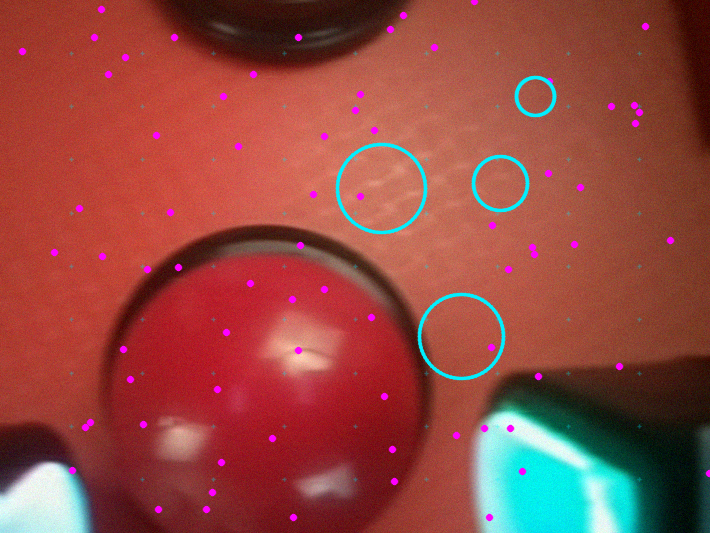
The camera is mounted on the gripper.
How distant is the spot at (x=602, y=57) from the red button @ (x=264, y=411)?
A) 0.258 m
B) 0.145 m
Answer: B
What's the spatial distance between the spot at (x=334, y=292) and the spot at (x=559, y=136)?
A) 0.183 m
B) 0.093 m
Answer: B
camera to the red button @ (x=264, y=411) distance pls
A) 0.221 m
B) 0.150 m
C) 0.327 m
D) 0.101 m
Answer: D
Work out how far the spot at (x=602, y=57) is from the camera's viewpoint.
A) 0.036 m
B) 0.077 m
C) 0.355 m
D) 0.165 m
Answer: D
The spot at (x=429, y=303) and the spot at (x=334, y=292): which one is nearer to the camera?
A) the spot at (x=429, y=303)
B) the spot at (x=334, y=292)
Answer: B
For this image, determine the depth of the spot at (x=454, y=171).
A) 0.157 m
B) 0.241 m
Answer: A
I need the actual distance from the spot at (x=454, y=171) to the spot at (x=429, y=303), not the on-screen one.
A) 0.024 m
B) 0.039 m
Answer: B
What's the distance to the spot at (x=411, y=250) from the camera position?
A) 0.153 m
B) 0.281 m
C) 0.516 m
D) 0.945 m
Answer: A
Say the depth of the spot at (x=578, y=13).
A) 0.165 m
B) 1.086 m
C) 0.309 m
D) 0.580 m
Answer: A
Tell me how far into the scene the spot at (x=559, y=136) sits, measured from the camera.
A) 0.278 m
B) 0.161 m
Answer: B
